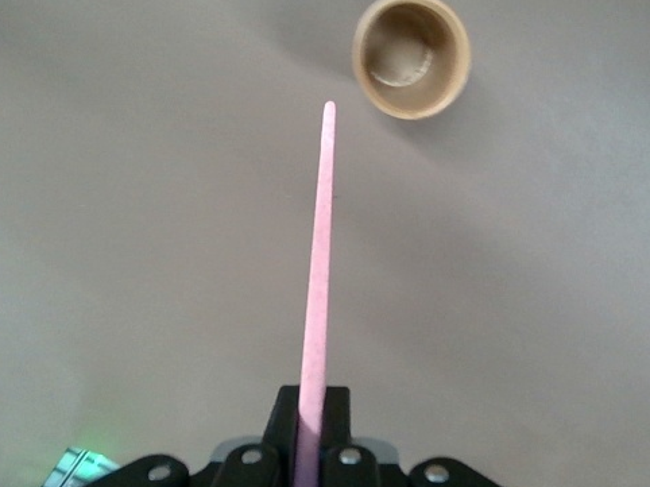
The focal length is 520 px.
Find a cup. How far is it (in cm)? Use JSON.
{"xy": [411, 47], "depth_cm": 46.1}
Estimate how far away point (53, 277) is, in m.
0.558
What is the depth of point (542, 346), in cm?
58.6
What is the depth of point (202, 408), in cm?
62.2
